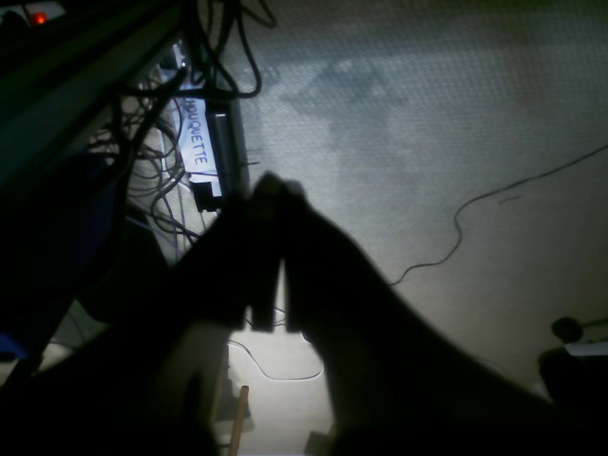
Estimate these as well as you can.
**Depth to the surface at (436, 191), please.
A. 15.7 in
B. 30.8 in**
B

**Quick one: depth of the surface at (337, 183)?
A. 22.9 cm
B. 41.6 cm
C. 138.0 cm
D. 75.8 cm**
D

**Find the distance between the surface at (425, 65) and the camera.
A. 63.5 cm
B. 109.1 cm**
A

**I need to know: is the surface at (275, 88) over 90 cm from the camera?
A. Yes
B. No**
B

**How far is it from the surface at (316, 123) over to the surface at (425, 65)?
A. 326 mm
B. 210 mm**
B

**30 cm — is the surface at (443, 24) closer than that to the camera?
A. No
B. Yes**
A

